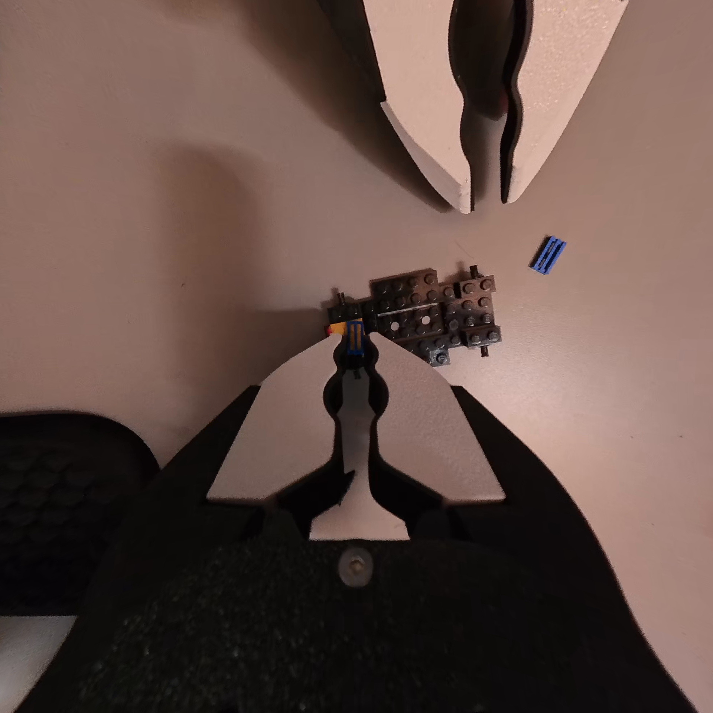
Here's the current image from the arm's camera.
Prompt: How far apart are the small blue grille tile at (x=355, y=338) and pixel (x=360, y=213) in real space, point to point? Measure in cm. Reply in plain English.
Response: 6.3 cm

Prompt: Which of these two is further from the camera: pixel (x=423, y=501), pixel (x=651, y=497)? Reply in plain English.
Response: My answer is pixel (x=651, y=497).

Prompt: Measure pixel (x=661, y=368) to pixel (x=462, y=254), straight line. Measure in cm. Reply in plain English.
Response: Somewhere around 11.5 cm.

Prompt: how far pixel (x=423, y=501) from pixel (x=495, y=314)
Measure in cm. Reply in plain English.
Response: 11.6 cm

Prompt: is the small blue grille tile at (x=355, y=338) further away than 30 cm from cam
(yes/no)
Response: no

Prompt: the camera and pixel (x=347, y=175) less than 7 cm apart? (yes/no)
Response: no

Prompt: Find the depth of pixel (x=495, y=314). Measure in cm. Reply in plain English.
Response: The depth is 15.2 cm.

